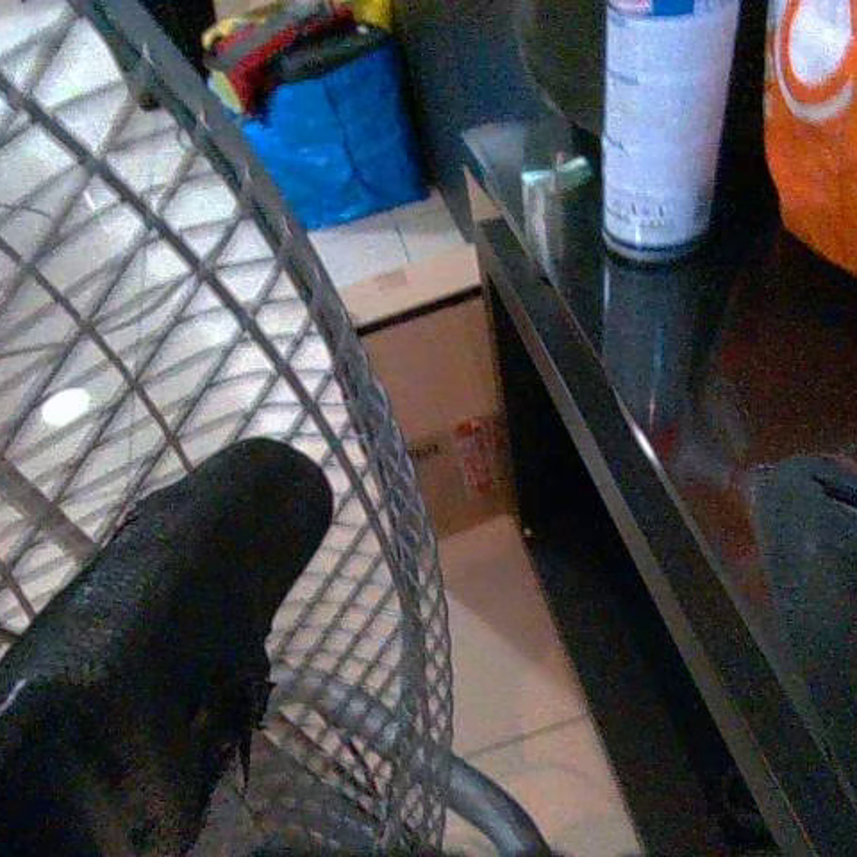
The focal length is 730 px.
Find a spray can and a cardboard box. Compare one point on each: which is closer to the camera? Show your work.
Spray can: at (668, 45), depth ≈ 35.9 cm
Cardboard box: at (418, 313), depth ≈ 95.5 cm
Compare the depths: 35.9 < 95.5
Closer to the camera: spray can
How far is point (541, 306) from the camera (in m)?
0.57
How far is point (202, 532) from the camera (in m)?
0.07
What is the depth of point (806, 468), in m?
0.10
